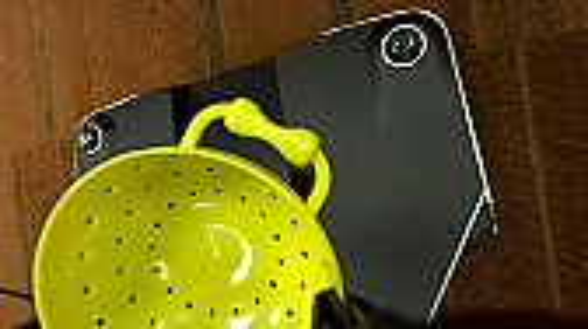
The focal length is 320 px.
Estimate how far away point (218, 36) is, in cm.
77.4
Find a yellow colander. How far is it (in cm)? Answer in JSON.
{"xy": [183, 246], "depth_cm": 15.2}
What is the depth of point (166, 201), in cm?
14.6
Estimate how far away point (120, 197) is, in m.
0.135
